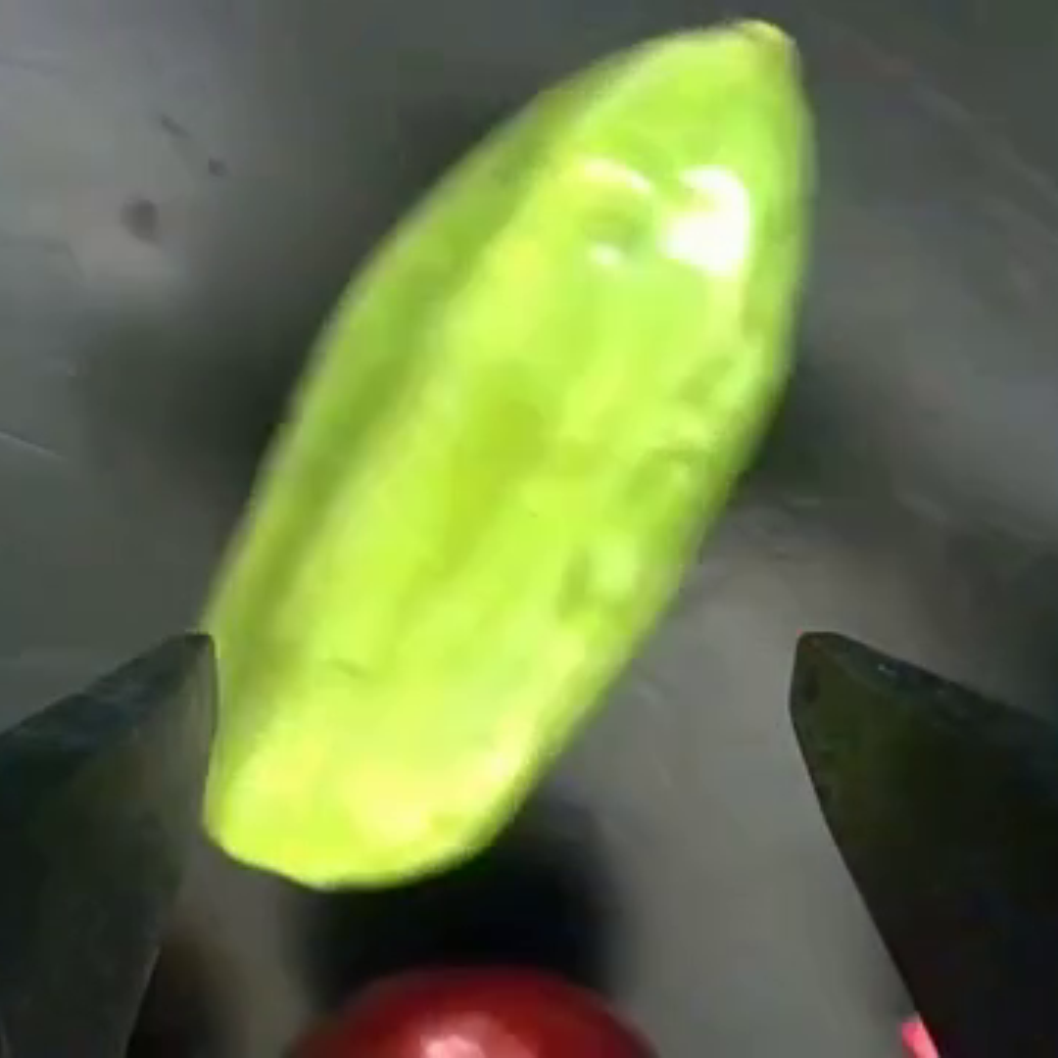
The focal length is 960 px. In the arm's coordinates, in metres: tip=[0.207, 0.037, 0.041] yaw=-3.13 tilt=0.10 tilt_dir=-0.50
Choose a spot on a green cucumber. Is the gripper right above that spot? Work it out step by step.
Green cucumber: at (518, 486)
Where the gripper would land: (531, 690)
Offset right in the picture ≈ -0.003 m
Offset up in the picture ≈ 0.024 m
Picture right, in the arm's axes = (cos(yaw), sin(yaw)) = (cos(-3.13), sin(-3.13)) = (-1.000, -0.012)
Picture up, in the arm's axes = (-sin(yaw), cos(yaw)) = (0.012, -1.000)
Move = offset right × picture right + offset up × picture up = -0.003 × (-1.000, -0.012) + 0.024 × (0.012, -1.000) = (0.003, -0.024) m
Goal = tip + move = (0.207, 0.037) + (0.003, -0.024) = (0.210, 0.013) m
Length of the move = √(0.003² + (-0.024)²) = 0.024 m
Lined up (within 0.02 m)? 0.024 ≥ 0.02, so no
